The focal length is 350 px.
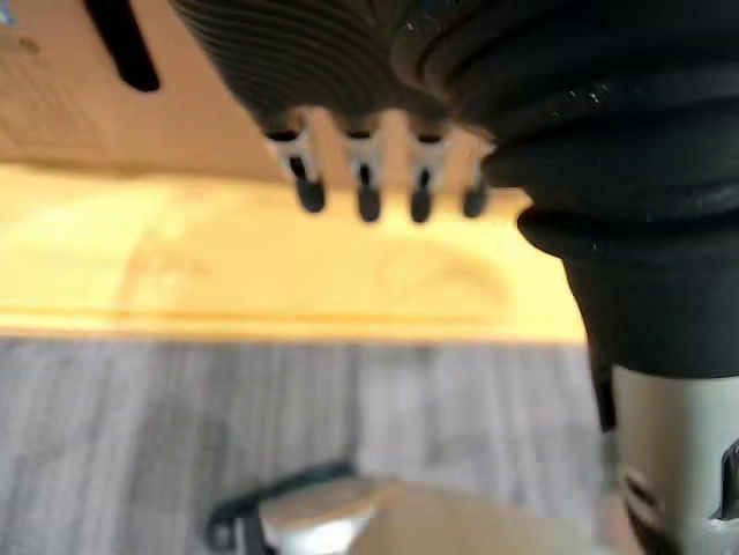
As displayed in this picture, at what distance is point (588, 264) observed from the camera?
60mm

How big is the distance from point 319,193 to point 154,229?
191 millimetres

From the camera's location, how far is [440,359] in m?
0.50

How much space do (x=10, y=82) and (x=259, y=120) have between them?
0.605ft

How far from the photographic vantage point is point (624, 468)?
71 mm

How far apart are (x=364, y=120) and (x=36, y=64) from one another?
19.1cm

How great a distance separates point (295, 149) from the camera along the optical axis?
0.409 feet

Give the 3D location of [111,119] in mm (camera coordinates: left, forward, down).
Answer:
(160, 207, -99)

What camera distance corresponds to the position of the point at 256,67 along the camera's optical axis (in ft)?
0.27

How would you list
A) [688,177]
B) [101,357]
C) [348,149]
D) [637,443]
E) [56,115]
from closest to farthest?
[688,177] < [637,443] < [348,149] < [56,115] < [101,357]

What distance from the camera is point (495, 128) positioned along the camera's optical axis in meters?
0.06

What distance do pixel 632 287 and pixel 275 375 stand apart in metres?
0.44

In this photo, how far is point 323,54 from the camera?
7.8 cm

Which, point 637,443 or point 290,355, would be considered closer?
point 637,443

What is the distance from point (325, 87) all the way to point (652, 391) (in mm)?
96

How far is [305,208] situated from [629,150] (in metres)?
0.13

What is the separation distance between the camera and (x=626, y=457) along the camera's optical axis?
70 mm

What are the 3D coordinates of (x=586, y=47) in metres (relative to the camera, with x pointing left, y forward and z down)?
(-0.027, 0.046, -0.031)

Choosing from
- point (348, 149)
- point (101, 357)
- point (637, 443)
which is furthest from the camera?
point (101, 357)

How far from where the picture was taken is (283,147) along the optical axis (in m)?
0.12

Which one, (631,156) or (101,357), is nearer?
(631,156)

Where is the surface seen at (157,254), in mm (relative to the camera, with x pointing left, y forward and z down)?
(180, 282, -26)
